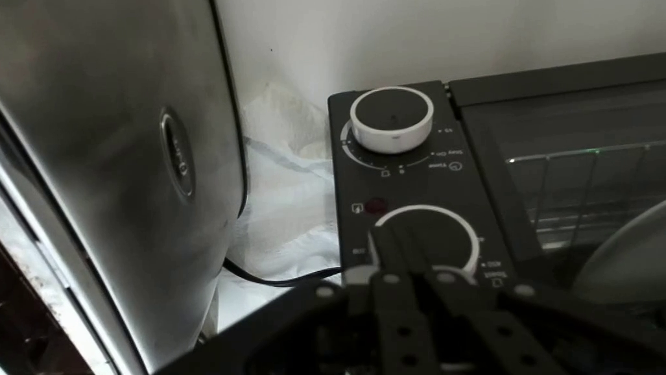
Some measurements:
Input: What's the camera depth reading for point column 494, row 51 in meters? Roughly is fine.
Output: 0.30
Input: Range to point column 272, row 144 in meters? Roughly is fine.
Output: 0.32
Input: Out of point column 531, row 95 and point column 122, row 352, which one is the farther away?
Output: point column 531, row 95
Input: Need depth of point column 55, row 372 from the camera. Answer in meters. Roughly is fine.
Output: 0.20
